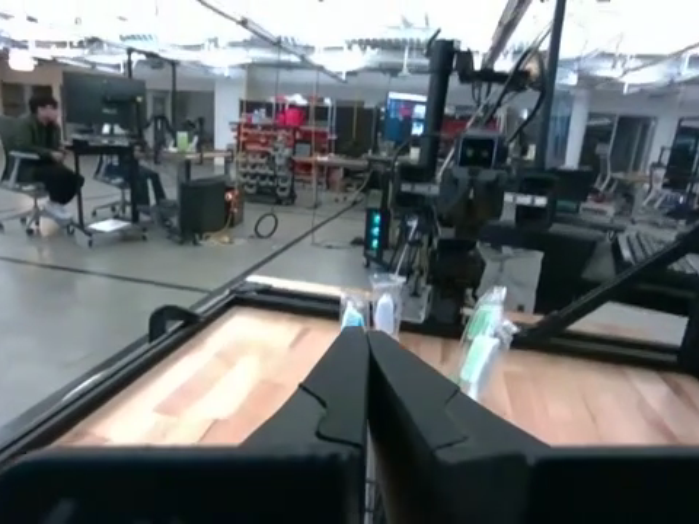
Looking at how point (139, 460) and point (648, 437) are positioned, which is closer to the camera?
point (139, 460)

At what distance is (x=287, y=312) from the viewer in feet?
2.274

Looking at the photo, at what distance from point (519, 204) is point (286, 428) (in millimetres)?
555

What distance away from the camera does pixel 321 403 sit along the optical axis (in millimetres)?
69

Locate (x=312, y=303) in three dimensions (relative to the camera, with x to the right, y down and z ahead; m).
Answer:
(-0.056, 0.061, 0.690)

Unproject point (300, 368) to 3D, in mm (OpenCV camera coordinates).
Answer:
(-58, 126, 553)

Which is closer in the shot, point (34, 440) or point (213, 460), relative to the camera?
point (213, 460)

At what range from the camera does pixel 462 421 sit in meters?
0.065

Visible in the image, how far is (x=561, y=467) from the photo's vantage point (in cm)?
3.6

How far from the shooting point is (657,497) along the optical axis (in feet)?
0.122

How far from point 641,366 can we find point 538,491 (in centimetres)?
70.8

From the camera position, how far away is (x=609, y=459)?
36mm

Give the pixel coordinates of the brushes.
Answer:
(485,338)

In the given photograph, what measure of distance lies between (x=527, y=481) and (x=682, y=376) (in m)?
0.732

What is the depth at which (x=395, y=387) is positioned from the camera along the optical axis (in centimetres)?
7.7

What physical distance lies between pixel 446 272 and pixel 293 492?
0.668 metres

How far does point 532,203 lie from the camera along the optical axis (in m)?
0.563
